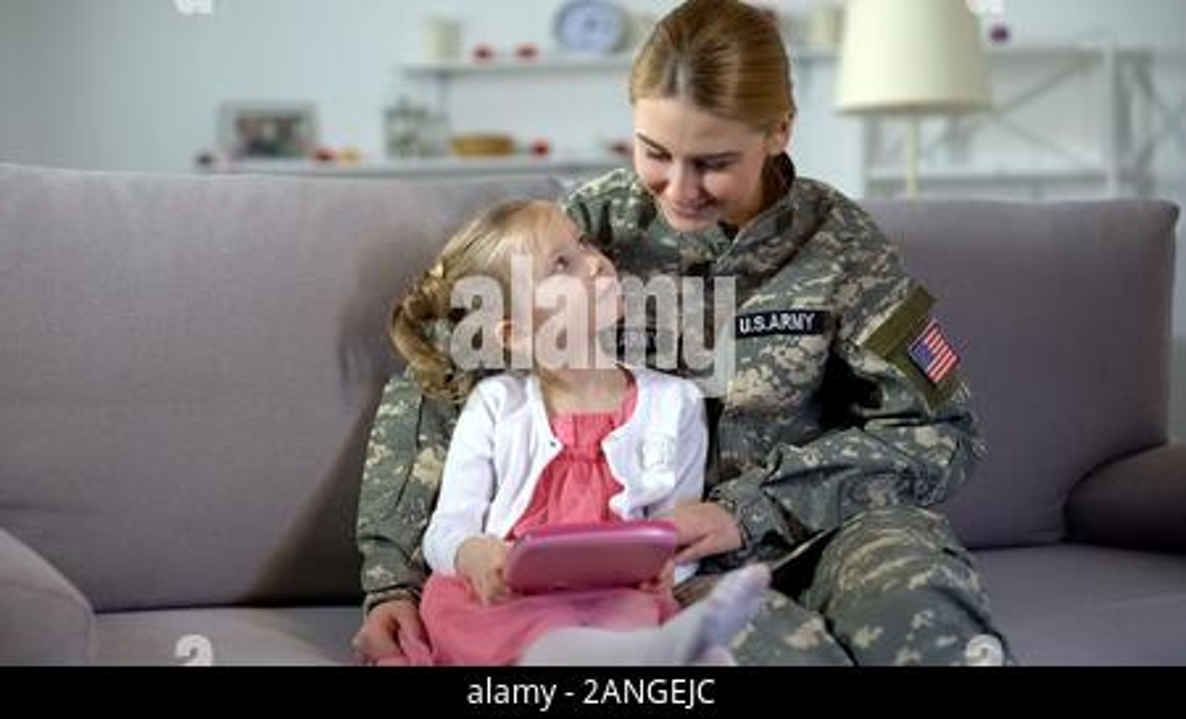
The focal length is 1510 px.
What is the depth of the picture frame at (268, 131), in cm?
469.9
